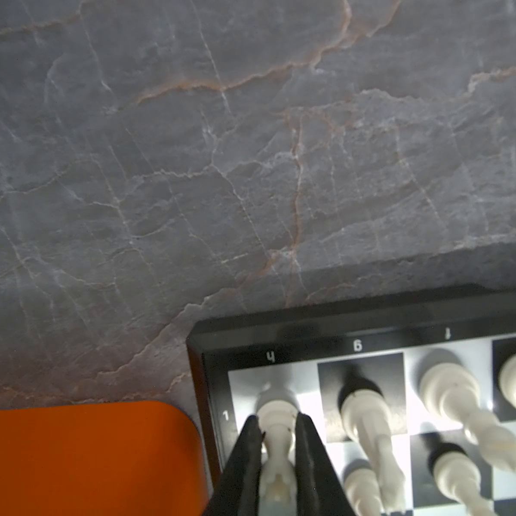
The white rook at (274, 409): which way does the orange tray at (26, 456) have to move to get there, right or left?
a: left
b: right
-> b
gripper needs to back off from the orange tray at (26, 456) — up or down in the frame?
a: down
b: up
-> b
